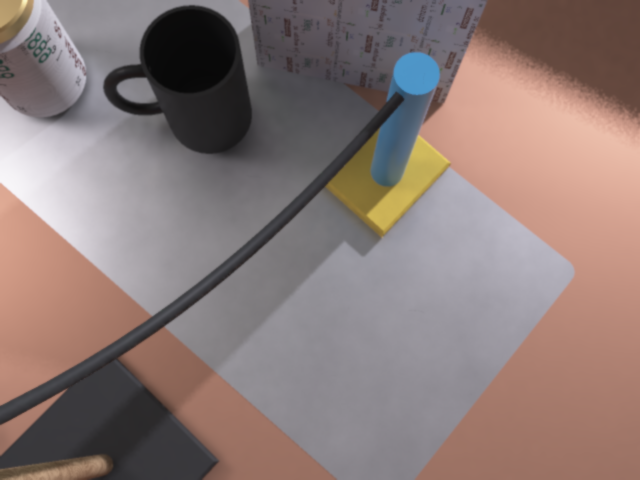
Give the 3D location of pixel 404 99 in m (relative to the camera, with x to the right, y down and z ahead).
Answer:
(0.050, -0.083, 0.462)

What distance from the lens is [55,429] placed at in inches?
22.85

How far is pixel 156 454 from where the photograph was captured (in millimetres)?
577

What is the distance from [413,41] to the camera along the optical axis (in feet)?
1.87

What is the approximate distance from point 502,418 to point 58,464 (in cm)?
32.5

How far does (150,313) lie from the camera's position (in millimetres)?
616

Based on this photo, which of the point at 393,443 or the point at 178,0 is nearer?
the point at 393,443

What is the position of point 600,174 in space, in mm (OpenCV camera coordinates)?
(231, -54, 647)

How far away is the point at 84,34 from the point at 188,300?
0.36m

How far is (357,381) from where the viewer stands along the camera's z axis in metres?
0.61

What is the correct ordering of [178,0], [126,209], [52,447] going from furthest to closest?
[178,0] > [126,209] > [52,447]

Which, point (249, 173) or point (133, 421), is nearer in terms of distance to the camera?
point (133, 421)

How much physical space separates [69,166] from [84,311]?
0.12m

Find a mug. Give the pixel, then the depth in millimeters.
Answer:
(187, 66), 630 millimeters

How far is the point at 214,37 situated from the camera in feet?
1.92

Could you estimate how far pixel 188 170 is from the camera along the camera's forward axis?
64.3 centimetres

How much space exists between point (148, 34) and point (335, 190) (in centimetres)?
18.6

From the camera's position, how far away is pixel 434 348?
24.11 inches
